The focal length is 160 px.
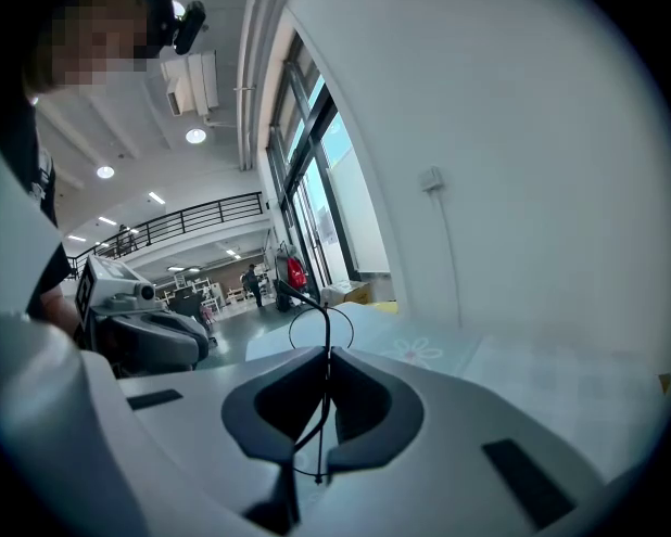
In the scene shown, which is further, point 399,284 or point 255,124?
point 255,124

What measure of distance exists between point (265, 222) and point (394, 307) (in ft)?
15.227

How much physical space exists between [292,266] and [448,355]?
117.30 inches

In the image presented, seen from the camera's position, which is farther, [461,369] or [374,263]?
[374,263]

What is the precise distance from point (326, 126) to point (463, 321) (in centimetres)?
221.1

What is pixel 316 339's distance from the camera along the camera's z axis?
0.598 meters

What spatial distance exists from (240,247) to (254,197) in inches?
64.72

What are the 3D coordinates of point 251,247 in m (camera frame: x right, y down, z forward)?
(-2.730, -0.672, 4.939)

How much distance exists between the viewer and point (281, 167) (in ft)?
10.797

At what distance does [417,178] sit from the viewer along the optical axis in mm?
638

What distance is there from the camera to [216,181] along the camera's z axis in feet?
13.154

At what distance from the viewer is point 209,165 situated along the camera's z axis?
382.9 centimetres

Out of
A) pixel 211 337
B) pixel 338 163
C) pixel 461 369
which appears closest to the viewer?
pixel 461 369

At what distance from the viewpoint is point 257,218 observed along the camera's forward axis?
179.34 inches

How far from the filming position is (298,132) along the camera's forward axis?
2.410m

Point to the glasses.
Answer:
[325,383]

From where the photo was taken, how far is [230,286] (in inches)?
185.36

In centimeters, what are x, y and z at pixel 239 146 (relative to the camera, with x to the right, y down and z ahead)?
(-271.5, -346.9, 360.4)
